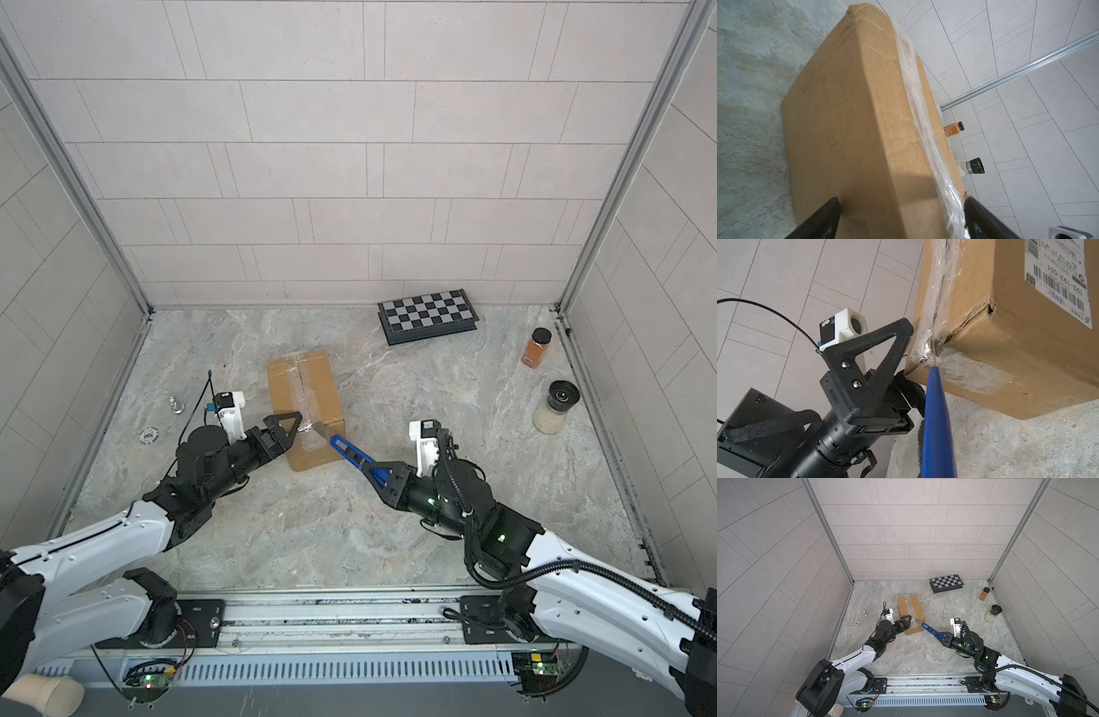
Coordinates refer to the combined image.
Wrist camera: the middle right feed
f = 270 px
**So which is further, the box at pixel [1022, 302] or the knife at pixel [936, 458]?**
The box

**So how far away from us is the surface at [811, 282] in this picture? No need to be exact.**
Approx. 29 inches

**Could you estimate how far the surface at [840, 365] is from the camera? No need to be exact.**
Approx. 9 inches

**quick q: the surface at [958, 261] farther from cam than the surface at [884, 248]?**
No

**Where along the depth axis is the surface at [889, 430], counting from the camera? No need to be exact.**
Approx. 11 inches

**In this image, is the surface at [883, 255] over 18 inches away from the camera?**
Yes

